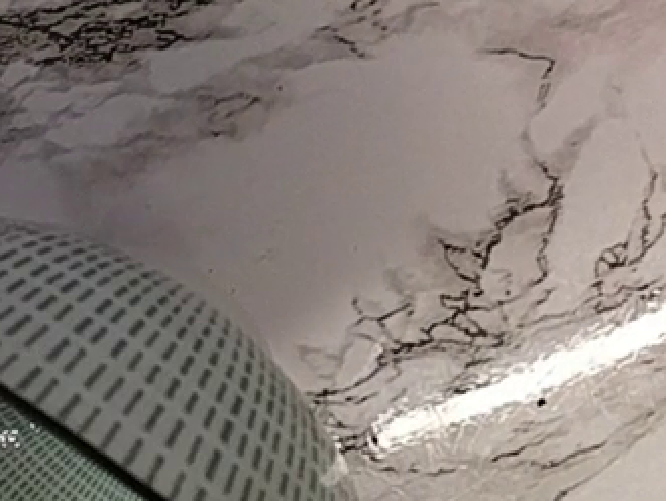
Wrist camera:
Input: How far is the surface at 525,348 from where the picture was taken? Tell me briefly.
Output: Along the camera's viewing axis, the surface at 525,348 is 15.7 cm out.
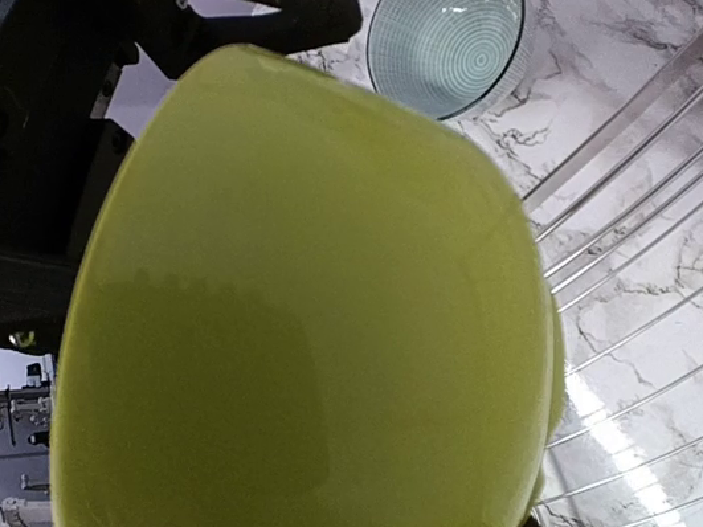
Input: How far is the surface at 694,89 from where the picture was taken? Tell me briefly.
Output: Along the camera's viewing axis, the surface at 694,89 is 17.6 cm out.
